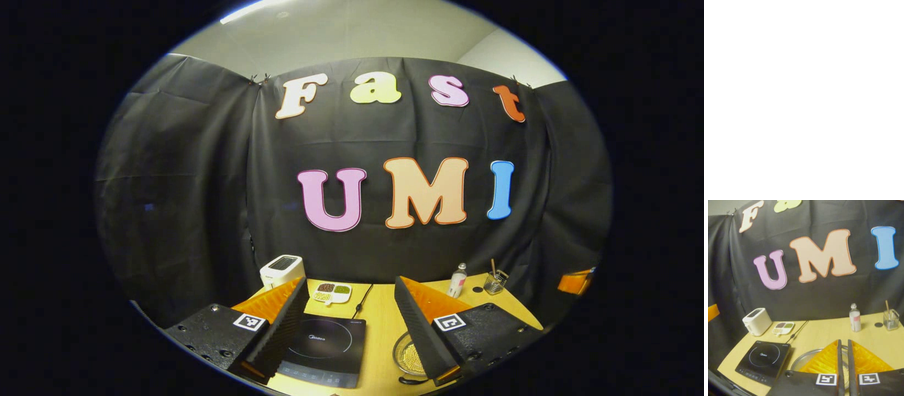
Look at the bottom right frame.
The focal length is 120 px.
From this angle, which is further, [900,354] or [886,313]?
[886,313]

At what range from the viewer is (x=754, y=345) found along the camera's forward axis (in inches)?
25.77

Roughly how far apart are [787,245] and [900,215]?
74.6cm

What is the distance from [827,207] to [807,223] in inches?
6.52

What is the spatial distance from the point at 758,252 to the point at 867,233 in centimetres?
71.8

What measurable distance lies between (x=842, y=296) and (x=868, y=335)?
0.328 metres

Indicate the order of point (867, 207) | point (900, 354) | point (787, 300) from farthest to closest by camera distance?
point (787, 300) → point (867, 207) → point (900, 354)

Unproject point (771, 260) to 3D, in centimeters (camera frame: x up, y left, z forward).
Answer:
(26.5, 24.0, 72.7)

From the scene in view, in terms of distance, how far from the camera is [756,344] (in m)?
0.660

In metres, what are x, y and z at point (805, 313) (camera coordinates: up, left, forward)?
(-0.128, 0.009, 0.869)

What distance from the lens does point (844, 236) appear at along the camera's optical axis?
559mm

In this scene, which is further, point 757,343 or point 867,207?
point 757,343

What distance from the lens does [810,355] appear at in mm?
485

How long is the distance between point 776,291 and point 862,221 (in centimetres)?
75.3

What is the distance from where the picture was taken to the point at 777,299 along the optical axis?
86.4cm

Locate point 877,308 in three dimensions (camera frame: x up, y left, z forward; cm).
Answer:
(-9.5, -48.6, 70.4)

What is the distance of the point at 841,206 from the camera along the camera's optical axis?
0.471 metres

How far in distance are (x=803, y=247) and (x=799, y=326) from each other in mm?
621

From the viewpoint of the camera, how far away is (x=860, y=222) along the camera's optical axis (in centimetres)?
48.8

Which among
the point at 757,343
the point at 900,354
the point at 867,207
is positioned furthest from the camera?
the point at 757,343

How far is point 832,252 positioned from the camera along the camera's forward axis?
2.040 feet

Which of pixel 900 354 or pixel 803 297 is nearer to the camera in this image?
pixel 900 354

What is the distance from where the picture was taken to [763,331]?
87.3cm
